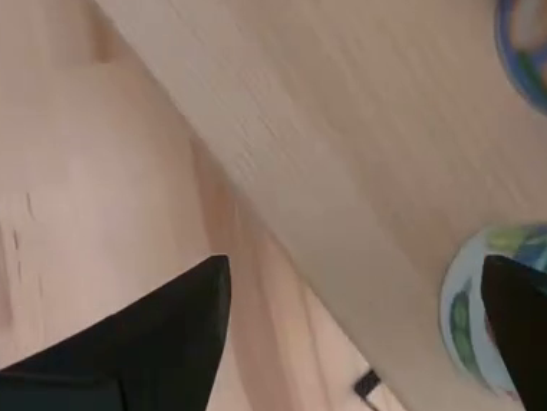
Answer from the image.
Which is nearer to the camera, would you say: the board seen at 295,117 or the point at 208,210?

The board seen at 295,117

The point at 73,104 vs the point at 442,252: is the first one nearer the camera?

Nope

The board seen at 295,117 to the point at 73,104, how far (centimetres)?

Around 18 cm

what is distance of the point at 170,249 to the camera
Measure in centimetres.

Around 28 cm

depth of the point at 20,2
Measure in centimetres.

Around 28 cm

In this picture, how far from the camera is the point at 366,81 (centimetres)?

Around 16 cm

The point at 250,393 is how far from the camera (centimetres)?

Around 29 cm

